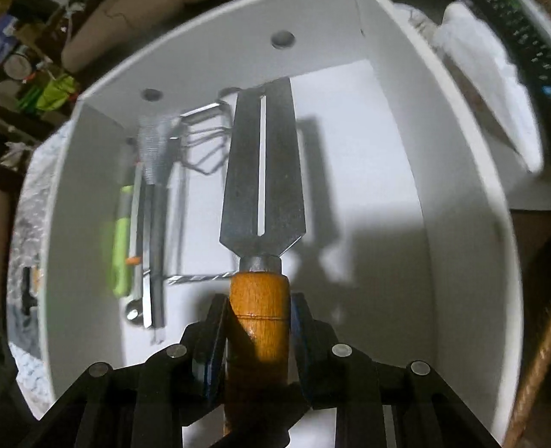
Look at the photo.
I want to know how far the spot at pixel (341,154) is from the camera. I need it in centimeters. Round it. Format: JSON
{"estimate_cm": 21}

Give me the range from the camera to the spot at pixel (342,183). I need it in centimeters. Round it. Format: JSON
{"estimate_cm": 20}

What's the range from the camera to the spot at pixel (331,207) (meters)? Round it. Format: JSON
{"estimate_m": 0.20}

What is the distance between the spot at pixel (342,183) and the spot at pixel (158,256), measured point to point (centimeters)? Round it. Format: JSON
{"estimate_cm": 18}

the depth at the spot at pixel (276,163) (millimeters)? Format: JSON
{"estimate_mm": 136}

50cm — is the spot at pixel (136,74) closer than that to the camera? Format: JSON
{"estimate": true}

